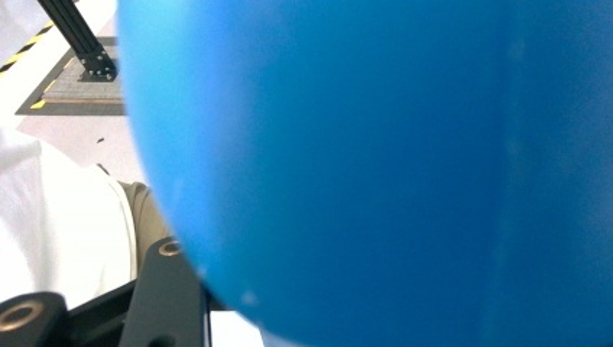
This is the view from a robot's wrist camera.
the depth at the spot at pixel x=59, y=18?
1.31 m

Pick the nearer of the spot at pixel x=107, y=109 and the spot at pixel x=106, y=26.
the spot at pixel x=107, y=109

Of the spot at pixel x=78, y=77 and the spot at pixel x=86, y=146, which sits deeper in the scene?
the spot at pixel x=78, y=77

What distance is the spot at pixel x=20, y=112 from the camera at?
1.40 m

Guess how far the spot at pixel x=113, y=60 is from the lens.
1.58 m

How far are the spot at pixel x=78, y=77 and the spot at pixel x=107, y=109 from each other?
0.31 m

